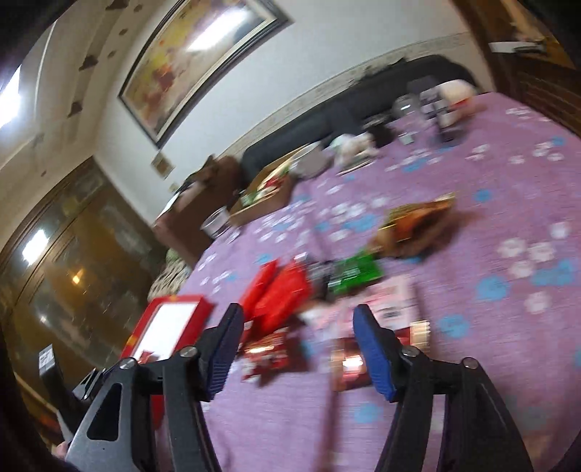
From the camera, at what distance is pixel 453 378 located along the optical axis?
0.056 meters

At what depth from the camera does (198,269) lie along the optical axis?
531 mm

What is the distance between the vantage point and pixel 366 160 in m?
0.423

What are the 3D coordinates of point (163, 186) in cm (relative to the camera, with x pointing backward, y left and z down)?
(-242.4, 171.5, -81.6)

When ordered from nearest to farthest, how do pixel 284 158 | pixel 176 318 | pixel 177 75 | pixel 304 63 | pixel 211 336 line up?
pixel 211 336
pixel 176 318
pixel 284 158
pixel 304 63
pixel 177 75

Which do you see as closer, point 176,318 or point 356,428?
point 356,428

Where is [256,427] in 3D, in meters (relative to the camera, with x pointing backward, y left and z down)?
(-0.161, 0.038, 0.169)

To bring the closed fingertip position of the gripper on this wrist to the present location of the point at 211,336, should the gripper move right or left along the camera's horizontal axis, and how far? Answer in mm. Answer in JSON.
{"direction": "left", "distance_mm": 37}

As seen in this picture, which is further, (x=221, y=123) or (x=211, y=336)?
(x=221, y=123)

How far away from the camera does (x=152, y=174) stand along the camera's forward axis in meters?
2.311

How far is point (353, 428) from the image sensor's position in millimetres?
123

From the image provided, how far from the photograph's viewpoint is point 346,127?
1.242m

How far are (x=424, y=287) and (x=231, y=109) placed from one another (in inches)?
78.51

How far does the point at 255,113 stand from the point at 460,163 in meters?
1.772

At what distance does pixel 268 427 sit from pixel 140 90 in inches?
110.41

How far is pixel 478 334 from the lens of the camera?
0.116 metres

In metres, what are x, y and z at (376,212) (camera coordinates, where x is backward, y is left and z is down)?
(-0.291, -0.110, -0.051)

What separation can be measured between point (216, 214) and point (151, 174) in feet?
8.361

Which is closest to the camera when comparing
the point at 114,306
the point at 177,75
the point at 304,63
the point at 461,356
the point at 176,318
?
the point at 461,356

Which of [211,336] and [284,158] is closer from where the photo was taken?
[211,336]

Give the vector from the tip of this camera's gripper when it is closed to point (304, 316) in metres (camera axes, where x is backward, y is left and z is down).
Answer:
(-0.095, -0.007, 0.032)

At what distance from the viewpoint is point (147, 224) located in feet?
9.661

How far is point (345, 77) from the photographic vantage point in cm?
121.1

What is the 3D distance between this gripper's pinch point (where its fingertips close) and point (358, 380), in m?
0.082

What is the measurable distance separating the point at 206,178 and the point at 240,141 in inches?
21.72

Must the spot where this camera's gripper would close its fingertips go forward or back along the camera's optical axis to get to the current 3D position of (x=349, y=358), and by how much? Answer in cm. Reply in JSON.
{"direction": "forward", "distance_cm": 3.1}

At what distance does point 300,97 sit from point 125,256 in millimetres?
3005
